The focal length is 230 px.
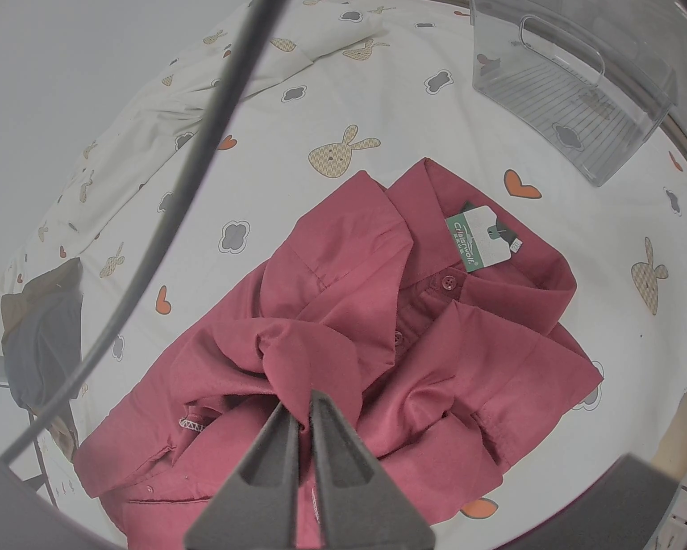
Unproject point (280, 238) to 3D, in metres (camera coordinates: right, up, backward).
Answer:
(-0.067, 0.039, -0.241)

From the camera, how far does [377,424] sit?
13.2 centimetres

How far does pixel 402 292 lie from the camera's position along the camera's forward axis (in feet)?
0.607

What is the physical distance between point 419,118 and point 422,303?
223mm

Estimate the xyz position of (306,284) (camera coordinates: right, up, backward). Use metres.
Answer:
(-0.029, -0.007, -0.183)

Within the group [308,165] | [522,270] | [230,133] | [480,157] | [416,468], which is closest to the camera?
[416,468]

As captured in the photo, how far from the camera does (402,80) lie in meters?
0.275

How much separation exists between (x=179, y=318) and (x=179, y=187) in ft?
0.758

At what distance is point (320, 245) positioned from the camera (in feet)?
0.603

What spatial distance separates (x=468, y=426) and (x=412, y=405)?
44 mm

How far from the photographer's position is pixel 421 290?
0.604 feet

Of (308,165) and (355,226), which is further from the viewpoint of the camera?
(308,165)

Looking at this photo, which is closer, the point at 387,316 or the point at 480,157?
the point at 387,316

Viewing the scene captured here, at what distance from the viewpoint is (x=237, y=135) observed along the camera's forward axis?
0.318 metres

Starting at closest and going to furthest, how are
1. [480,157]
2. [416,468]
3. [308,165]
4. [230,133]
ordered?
[416,468] → [480,157] → [308,165] → [230,133]

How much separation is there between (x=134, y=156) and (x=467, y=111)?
601 millimetres

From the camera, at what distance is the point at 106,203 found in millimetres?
354

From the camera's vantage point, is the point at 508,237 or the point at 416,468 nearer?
the point at 416,468

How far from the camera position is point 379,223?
17.5 cm

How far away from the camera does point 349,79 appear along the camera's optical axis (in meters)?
0.300

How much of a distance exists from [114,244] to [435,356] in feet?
1.882

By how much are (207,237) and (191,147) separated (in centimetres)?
23.9

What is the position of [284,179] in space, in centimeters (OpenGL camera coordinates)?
(-7.0, 11.7, -26.5)
